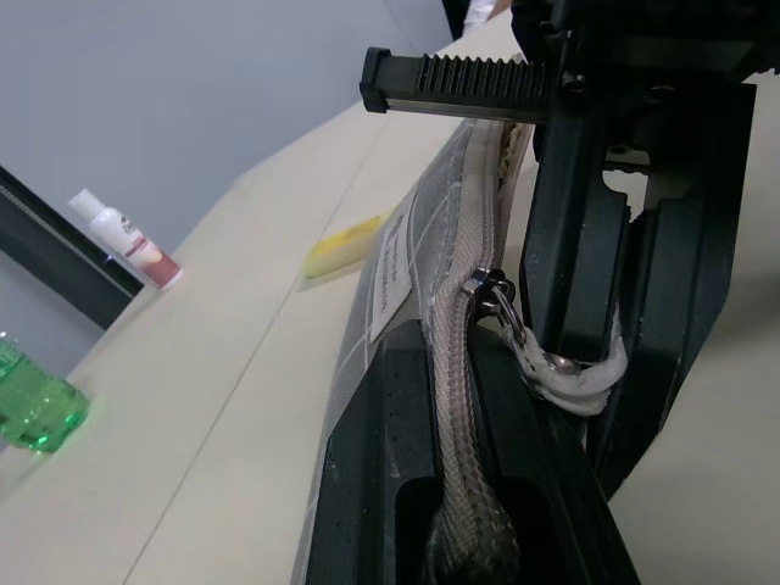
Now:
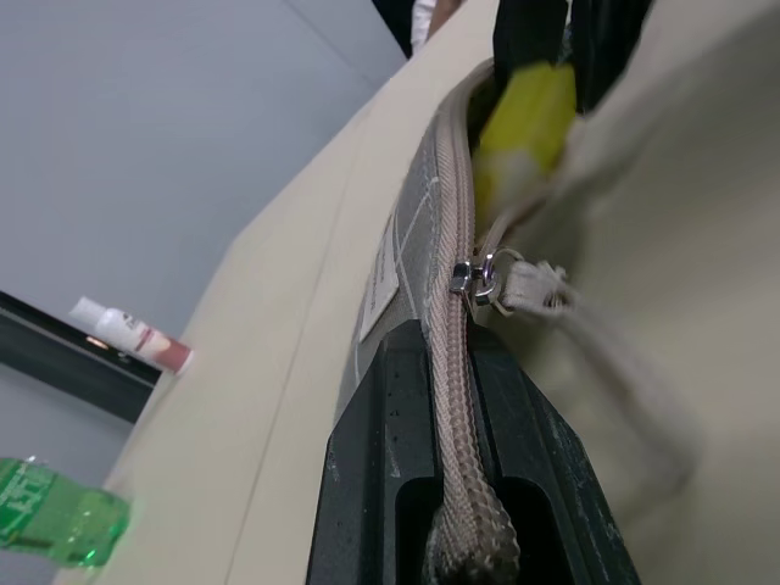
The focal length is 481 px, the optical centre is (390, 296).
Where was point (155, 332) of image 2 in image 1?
[149, 242]
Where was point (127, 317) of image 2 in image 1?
[124, 220]
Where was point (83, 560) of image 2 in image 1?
[34, 443]
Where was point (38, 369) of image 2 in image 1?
[21, 253]
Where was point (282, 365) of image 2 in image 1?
[272, 300]
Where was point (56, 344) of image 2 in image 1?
[45, 232]
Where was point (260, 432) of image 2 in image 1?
[237, 359]
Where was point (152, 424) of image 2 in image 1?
[127, 332]
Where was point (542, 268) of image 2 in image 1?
moved
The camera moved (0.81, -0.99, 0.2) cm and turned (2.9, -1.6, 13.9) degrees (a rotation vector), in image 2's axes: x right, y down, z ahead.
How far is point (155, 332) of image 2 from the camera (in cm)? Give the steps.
Same point in image 1: (149, 242)
Lens distortion: small
Without the rotation = (149, 242) rotated by (-2.9, 1.6, -13.9) degrees = (163, 324)
Shift in x = 163 - 155 = 8 px, too small to triangulate
Depth by eye ≈ 57.3 cm
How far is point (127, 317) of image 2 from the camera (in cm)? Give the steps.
Same point in image 1: (124, 220)
Lens distortion: small
Without the rotation = (124, 220) rotated by (-2.9, 1.6, -13.9) degrees = (135, 309)
Shift in x = 135 - 127 = 8 px, too small to triangulate
Depth by eye ≈ 56.2 cm
